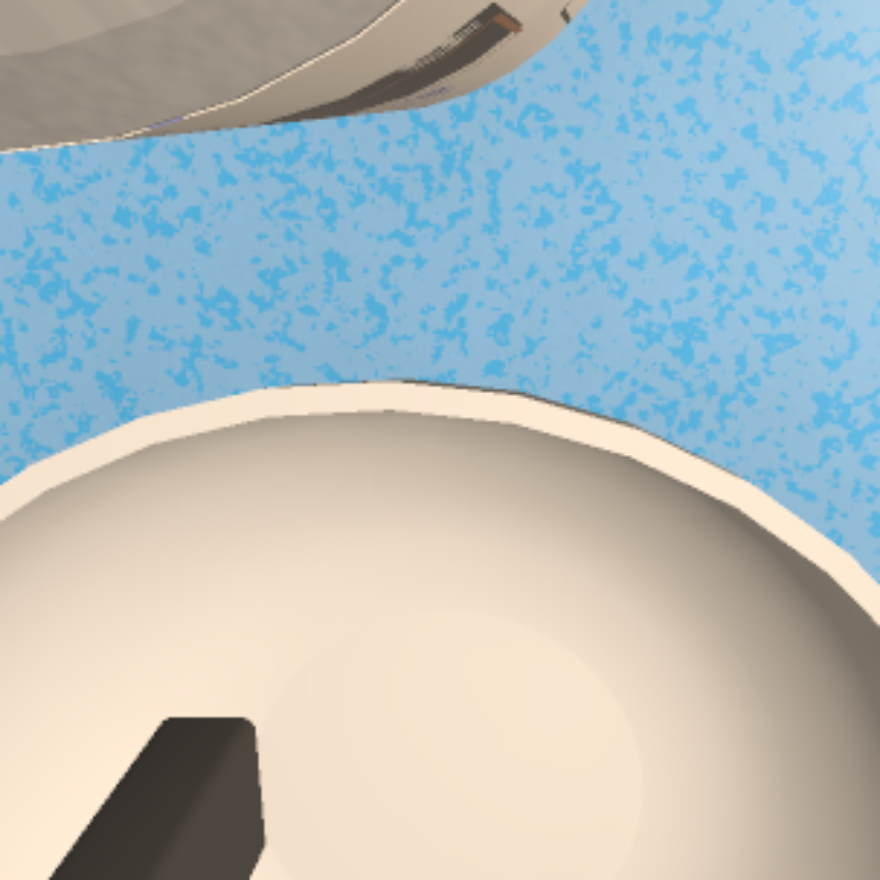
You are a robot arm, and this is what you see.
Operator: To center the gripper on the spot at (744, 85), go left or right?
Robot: right
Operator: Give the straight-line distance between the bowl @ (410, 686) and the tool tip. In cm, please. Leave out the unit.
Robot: 6.2
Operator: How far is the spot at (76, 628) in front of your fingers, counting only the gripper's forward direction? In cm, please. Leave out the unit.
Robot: 3.8
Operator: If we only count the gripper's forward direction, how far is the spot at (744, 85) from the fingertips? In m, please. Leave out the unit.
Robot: 0.056
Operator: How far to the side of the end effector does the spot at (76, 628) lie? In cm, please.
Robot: 7.0 left
